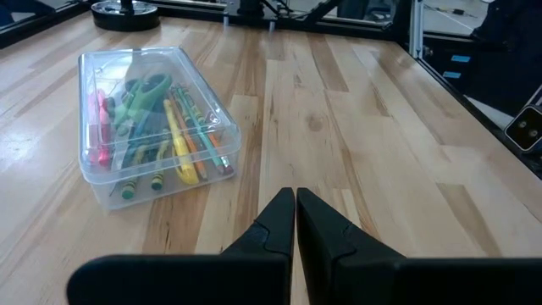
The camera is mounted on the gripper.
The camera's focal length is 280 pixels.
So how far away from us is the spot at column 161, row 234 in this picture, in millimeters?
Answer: 208 mm or so.
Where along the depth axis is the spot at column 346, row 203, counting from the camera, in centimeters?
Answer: It's about 25.1 cm away.
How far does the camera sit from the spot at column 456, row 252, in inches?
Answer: Looks like 8.8 in.
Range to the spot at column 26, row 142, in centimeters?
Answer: About 26.8 cm.
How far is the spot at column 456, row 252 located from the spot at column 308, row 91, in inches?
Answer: Roughly 11.0 in.
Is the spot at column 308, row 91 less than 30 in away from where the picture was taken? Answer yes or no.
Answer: Yes
